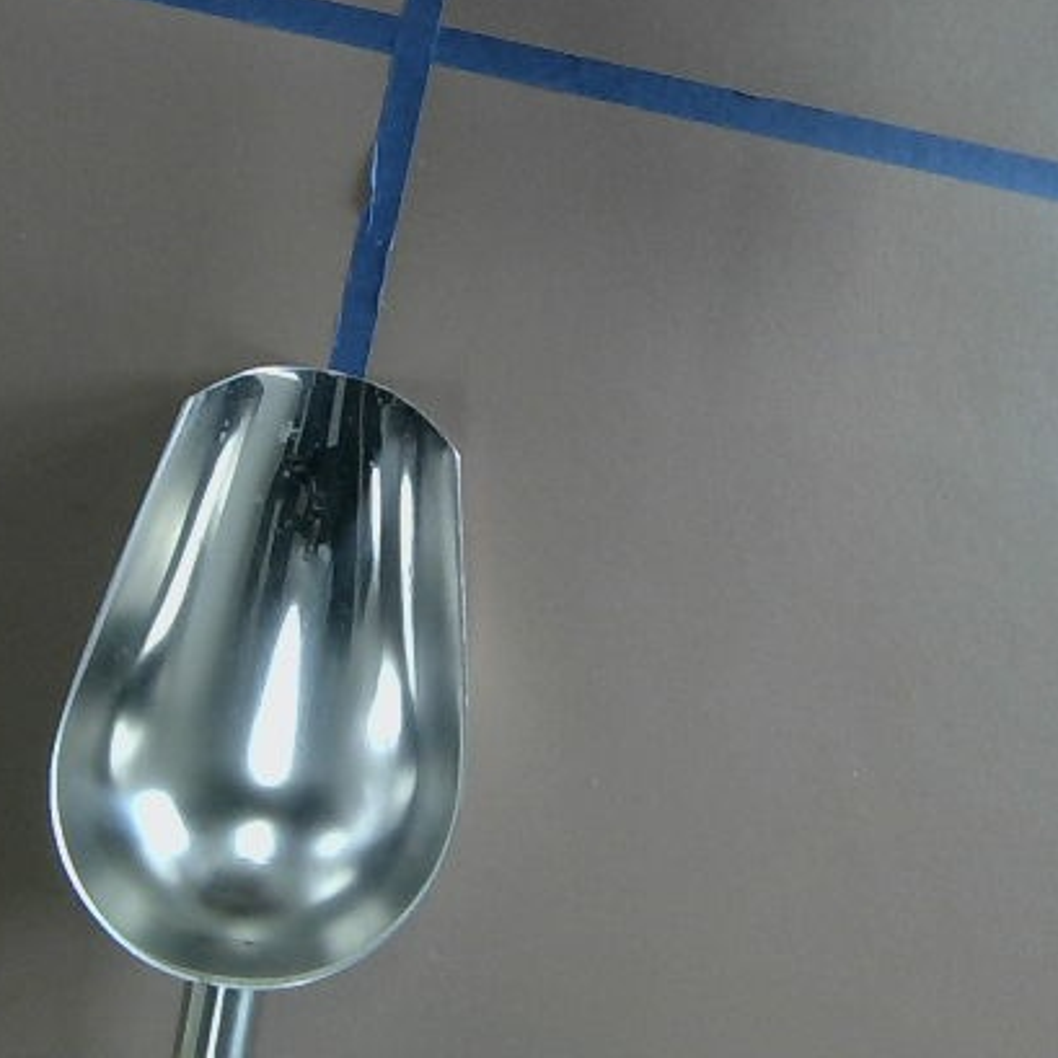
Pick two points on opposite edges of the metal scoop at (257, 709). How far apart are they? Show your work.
True size ~ 15.0 cm
Edge pixels: (257, 371), (257, 986)
Apparent size = 986 - 371 = 615 px
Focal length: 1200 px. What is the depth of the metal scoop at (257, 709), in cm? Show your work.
Depth = focal length * true size / apparent size = 1200 * 15.0 / 615 = 29.3 cm
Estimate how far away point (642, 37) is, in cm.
31.8
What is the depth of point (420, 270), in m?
0.320
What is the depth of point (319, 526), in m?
0.304
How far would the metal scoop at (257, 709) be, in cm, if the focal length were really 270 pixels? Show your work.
Depth = focal length * true size / apparent size = 270 * 15.0 / 615 = 6.6 cm
